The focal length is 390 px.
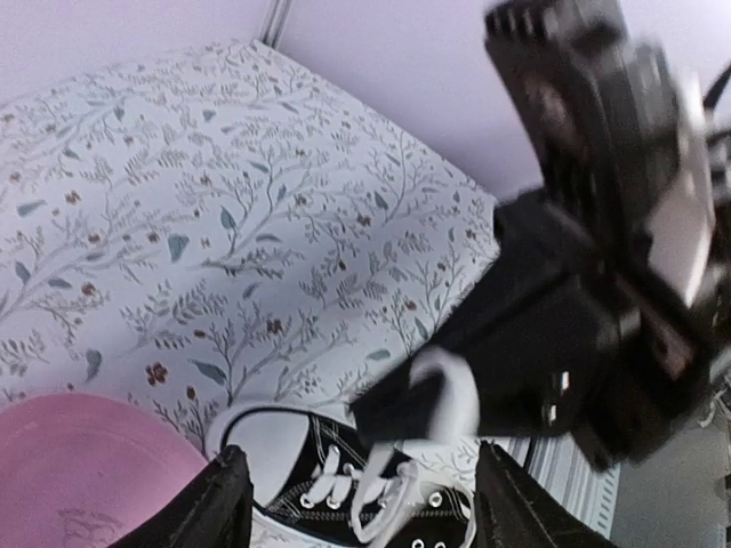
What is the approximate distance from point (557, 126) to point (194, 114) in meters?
0.480

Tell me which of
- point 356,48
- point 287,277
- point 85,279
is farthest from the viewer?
point 356,48

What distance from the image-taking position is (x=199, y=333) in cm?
28.2

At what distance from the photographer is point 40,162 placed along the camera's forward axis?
11.95 inches

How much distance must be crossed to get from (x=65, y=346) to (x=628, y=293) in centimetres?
32.8

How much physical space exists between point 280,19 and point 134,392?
72.4 cm

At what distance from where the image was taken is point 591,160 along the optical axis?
74 mm

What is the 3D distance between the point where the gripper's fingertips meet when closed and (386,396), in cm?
2.6

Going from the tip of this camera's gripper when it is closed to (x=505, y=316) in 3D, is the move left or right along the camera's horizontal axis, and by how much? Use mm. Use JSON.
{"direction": "right", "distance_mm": 41}

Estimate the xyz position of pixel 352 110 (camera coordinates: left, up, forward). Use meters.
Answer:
(0.016, 0.262, 0.608)

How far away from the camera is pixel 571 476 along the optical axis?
1.068 feet

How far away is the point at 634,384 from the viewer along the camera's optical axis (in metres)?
0.100

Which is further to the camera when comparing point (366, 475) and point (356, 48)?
point (356, 48)

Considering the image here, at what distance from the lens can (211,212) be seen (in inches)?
14.18

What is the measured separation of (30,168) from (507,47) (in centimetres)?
44.2

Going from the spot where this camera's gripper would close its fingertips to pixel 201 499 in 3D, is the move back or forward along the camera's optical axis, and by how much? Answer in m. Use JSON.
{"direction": "back", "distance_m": 0.028}

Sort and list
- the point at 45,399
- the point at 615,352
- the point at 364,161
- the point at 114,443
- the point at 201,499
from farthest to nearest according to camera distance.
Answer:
the point at 364,161, the point at 114,443, the point at 45,399, the point at 615,352, the point at 201,499

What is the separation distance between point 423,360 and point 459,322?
0.62 inches

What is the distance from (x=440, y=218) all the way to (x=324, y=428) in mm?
339

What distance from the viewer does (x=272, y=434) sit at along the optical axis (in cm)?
22.3

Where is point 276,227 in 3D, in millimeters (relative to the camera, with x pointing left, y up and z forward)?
(85, 41, 382)

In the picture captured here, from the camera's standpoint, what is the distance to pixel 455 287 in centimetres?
43.4

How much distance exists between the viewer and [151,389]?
23.9cm

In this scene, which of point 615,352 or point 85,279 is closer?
point 615,352

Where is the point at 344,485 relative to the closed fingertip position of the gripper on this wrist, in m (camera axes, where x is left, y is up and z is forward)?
(0.011, -0.081, 0.120)

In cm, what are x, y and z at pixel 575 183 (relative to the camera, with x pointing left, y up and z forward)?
(-5.4, 2.2, 8.7)
